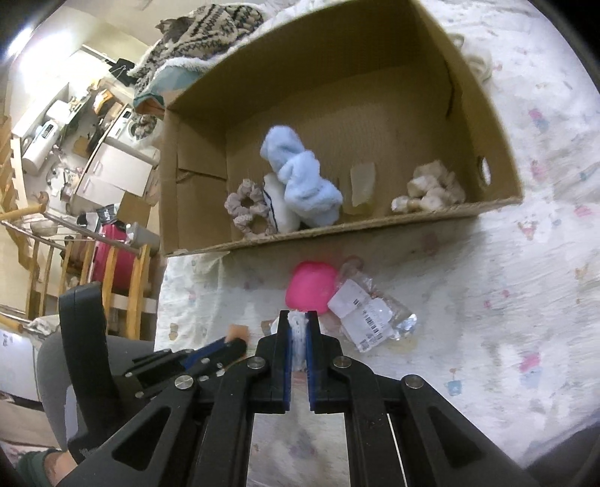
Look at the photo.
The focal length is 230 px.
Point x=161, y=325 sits thirty-two centimetres from the camera.
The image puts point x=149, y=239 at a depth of one hundred forty-two centimetres.
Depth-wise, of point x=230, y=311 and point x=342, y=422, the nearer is point x=342, y=422.
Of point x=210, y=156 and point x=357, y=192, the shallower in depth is point x=357, y=192.
